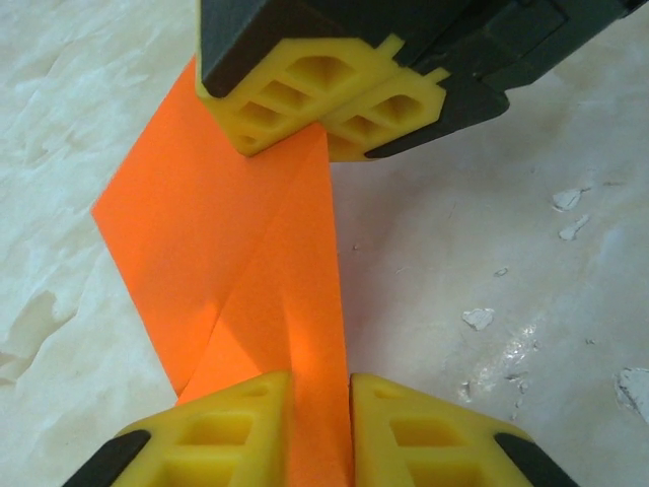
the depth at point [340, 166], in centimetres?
15 centimetres
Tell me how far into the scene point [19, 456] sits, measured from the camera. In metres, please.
0.14 metres
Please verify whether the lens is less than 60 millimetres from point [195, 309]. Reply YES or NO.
NO
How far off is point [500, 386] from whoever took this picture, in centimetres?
11 centimetres
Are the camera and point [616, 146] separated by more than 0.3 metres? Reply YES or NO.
NO
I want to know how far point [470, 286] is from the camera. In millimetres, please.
121 millimetres
